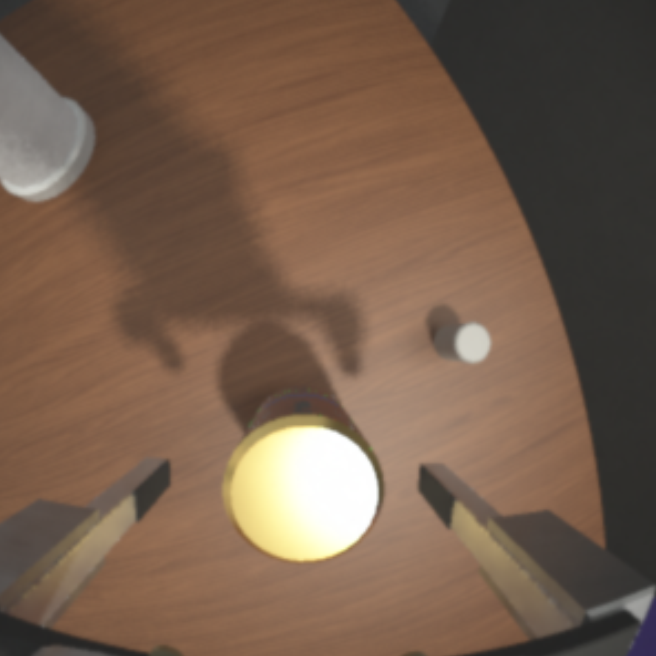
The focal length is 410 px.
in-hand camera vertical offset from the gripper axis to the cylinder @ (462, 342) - 2.1 in up.
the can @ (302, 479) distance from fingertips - 0.2 in.
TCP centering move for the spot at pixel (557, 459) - 8.2 in right, then 1.6 in down.
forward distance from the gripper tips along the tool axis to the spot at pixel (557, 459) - 4.6 in.
